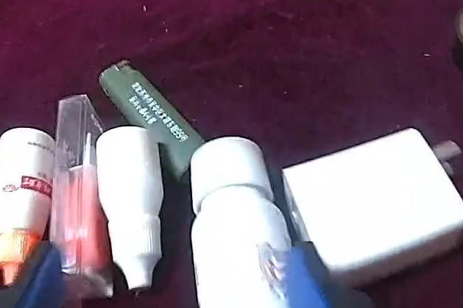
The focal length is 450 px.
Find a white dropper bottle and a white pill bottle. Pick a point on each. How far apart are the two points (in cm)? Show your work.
White dropper bottle: pixel (134, 198), depth ≈ 17.5 cm
White pill bottle: pixel (237, 253), depth ≈ 14.0 cm
Difference in the image plane ≈ 3.8 cm
Depth difference = 17.5 - 14.0 = 3.5 cm
Straight-line distance = sqrt(difference in the image plane^2 + depth difference^2) = sqrt(3.8^2 + 3.5^2) = 5.2 cm
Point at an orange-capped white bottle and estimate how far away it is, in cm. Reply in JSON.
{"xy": [20, 198], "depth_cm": 18.5}
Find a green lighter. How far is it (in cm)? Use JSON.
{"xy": [156, 117], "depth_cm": 20.9}
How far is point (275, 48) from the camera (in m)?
0.234
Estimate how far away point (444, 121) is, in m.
0.182
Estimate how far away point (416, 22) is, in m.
0.222
